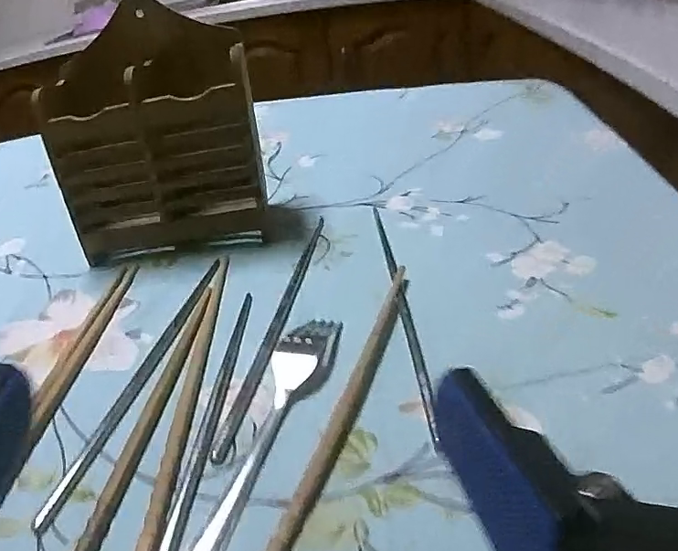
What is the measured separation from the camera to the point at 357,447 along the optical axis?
0.798ft

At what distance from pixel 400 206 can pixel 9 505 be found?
325mm

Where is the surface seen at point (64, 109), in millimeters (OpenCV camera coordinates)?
(-195, -118, 357)

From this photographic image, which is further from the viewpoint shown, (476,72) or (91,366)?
(476,72)

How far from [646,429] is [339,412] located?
0.481 feet

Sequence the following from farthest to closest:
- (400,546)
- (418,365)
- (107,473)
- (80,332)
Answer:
(80,332) > (418,365) > (107,473) > (400,546)

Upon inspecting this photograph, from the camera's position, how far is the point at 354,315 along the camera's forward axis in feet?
1.053

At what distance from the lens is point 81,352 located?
1.010ft

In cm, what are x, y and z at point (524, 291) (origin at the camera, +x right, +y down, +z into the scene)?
(11.0, 1.1, 32.0)

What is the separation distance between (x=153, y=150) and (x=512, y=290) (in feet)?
0.807

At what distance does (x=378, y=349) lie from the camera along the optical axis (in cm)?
29.4

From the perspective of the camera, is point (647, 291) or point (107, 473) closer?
point (107, 473)

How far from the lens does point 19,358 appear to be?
30.5 centimetres

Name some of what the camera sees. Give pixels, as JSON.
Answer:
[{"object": "white countertop", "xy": [630, 19]}]

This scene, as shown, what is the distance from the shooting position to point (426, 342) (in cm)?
29.5

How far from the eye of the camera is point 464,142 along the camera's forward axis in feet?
1.669

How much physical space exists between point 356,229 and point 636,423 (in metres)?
0.235

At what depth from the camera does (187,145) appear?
356 millimetres
